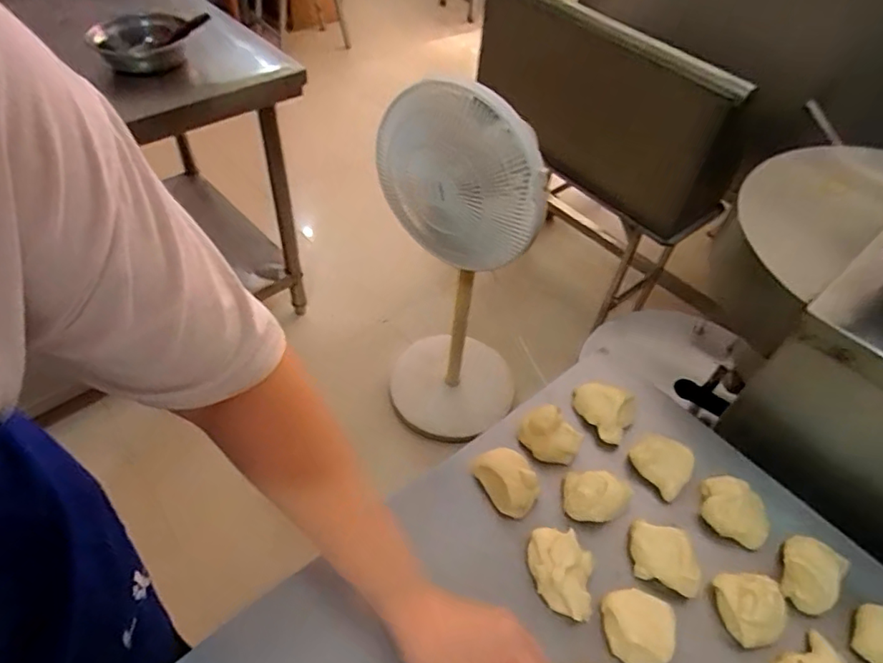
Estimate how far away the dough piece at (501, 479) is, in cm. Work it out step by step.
Endpoints: (485, 451), (526, 515)
Actual span ≈ 7.8 cm
Span in the image = √((526 - 485)² + (515 - 451)²) = 76 px
Focal length ≈ 550 px
Distance from the camera = focal length × actual span / span in the image = 550 × 7.8 / 76 = 56.4 cm
